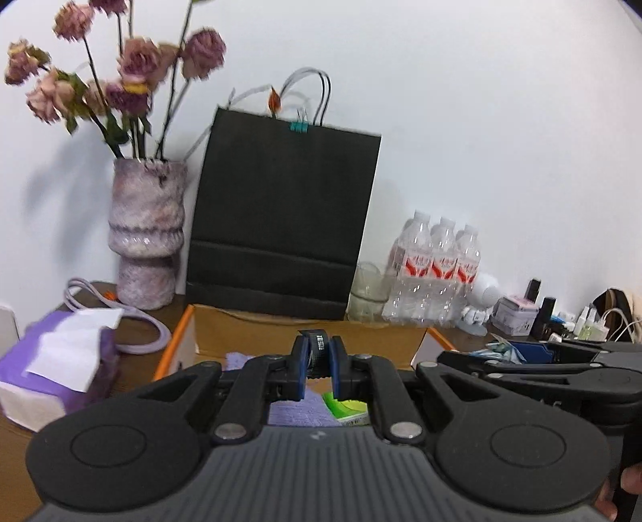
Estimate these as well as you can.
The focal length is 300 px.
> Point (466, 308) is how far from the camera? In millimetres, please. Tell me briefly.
From the lens, point (466, 308) is about 625 mm away.
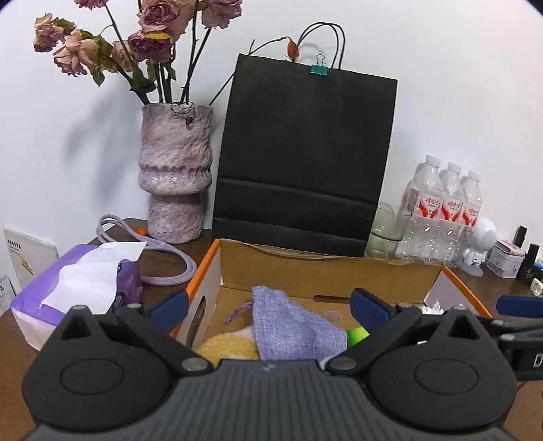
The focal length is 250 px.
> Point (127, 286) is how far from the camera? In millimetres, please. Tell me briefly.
From the lens, point (127, 286) is about 227 mm away.
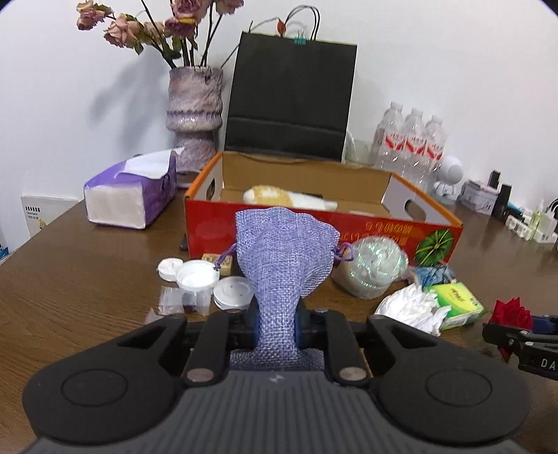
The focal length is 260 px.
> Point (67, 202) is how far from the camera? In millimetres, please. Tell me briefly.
From the lens, point (67, 202) is about 730 mm away.
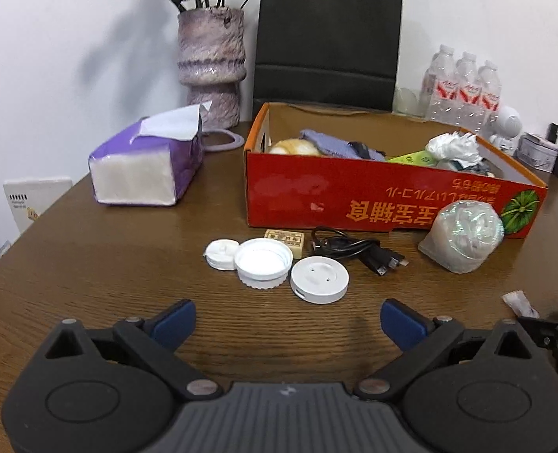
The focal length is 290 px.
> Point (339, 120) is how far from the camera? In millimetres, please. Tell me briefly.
From the lens, point (339, 120) is about 423 mm away.
